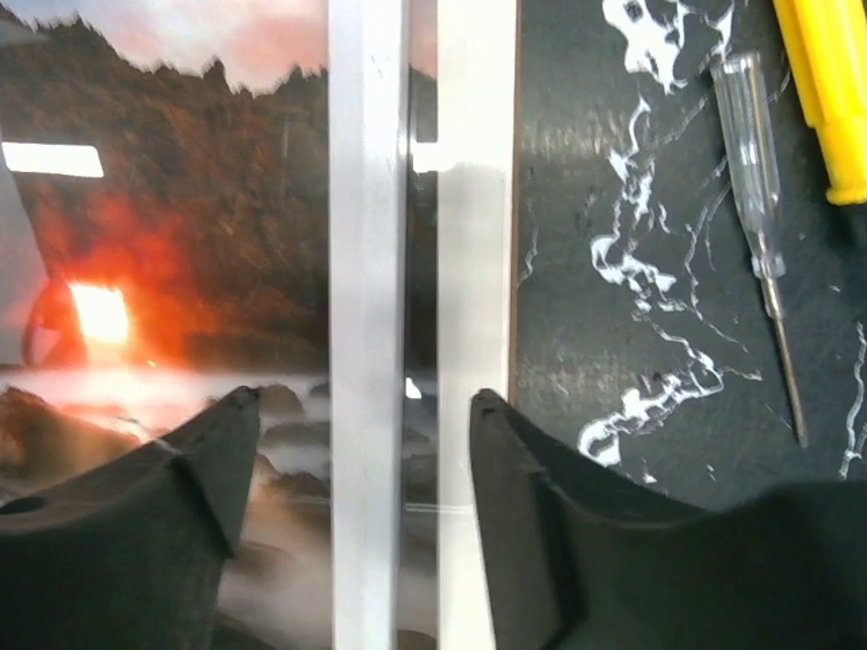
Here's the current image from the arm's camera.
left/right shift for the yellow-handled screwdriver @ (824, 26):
13.6 cm to the right.
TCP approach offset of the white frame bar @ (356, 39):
11.7 cm.
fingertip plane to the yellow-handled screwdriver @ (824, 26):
9.3 cm.
